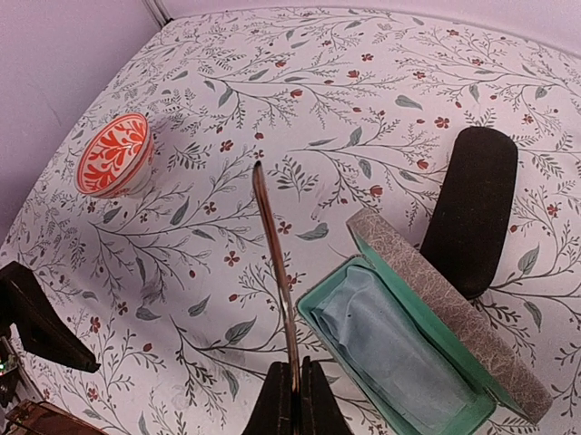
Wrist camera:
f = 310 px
Can you see whether pixel (243, 77) or pixel (159, 210) is farther from the camera?
[A] pixel (159, 210)
[B] pixel (243, 77)
[B]
please estimate depth for pixel (354, 363)
[A] 95 millimetres
[B] 410 millimetres
[C] 197 millimetres
[C]
Checking: how far is pixel (470, 366) from my camera right now?
[A] 142 millimetres
[B] 33 millimetres
[C] 88 millimetres
[D] 54 millimetres
[A]
What's the z-distance of pixel (79, 364) from the camera?
[A] 149 millimetres
[B] 256 millimetres
[C] 87 millimetres
[A]
Pixel (96, 193) is further than pixel (546, 285) by how much?
[A] 89 millimetres
[B] 41 millimetres
[A]
What is the direct line distance between pixel (470, 366) and pixel (354, 363)?
[A] 178 millimetres
[B] 82 millimetres
[B]
How far is pixel (546, 285) from pixel (96, 193)?
[A] 210 millimetres
[B] 300 millimetres
[C] 430 millimetres
[C]
